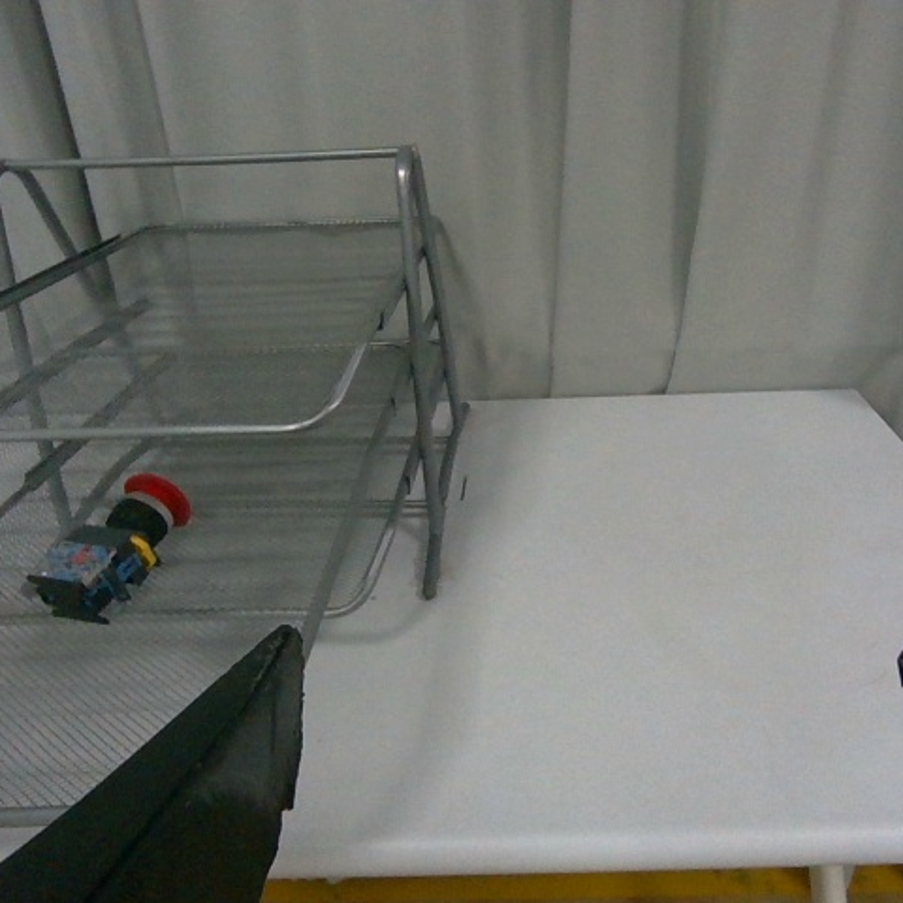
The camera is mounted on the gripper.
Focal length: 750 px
What's the distance from my viewpoint to the button at column 110, row 546? A rough figure will do.
Answer:
Roughly 46 cm
How far left or right of the fingertips is the button at column 110, row 546? A rough figure will do.
Answer:
Left by 26 cm
